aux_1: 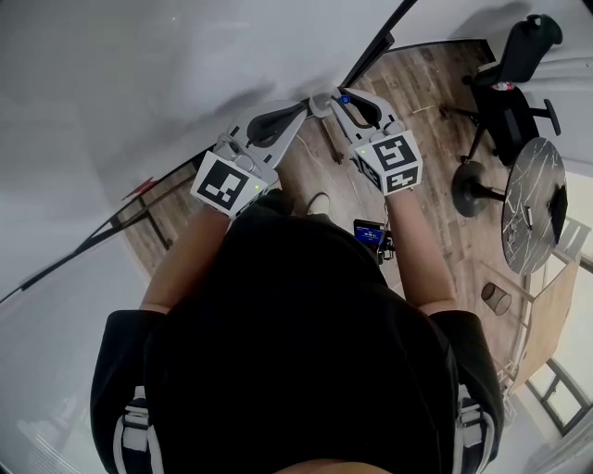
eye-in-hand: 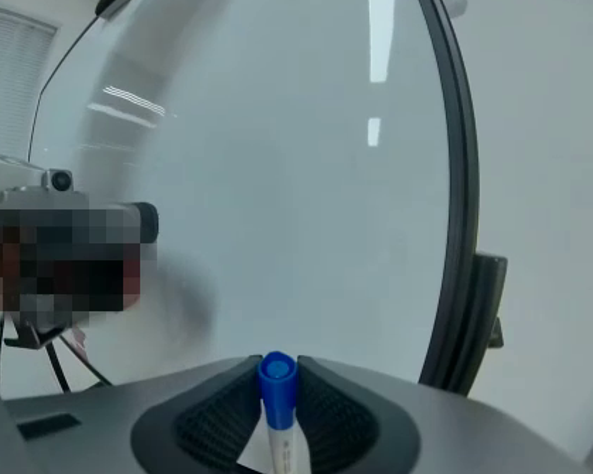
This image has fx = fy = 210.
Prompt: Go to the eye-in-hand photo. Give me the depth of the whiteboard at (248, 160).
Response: 6.5 inches

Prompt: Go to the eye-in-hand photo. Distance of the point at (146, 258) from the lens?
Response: 8.2 inches

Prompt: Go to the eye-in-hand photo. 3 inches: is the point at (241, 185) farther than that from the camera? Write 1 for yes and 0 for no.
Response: 1

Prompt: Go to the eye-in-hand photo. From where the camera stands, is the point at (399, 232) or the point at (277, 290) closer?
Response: the point at (399, 232)

